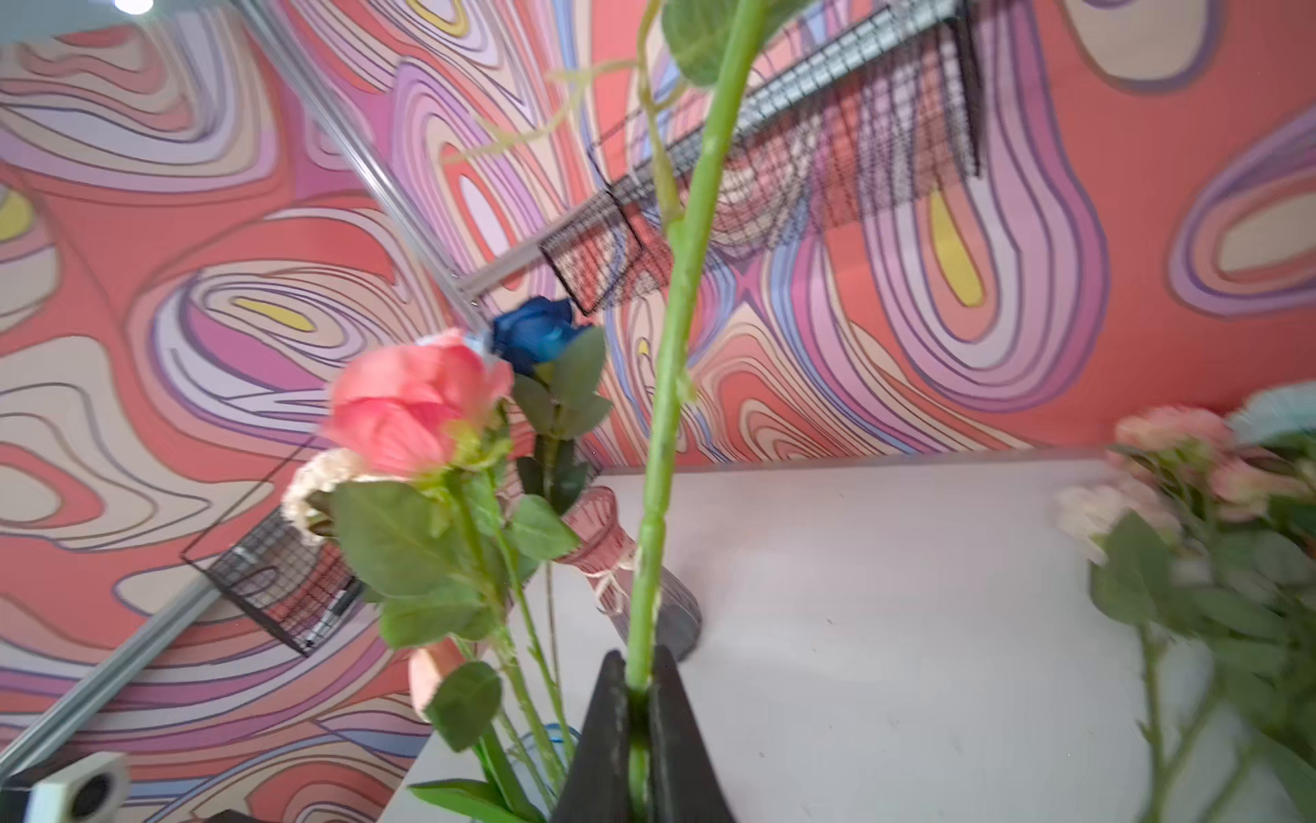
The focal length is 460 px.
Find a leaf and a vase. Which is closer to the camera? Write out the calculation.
Leaf: at (463, 707), depth: about 22.2 cm
Vase: at (605, 555), depth: about 49.8 cm
Comparison: 22.2 < 49.8
Closer: leaf
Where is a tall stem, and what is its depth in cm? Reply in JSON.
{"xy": [651, 581], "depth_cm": 7.9}
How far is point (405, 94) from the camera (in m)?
0.69
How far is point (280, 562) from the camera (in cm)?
63.6
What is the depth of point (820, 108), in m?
0.45
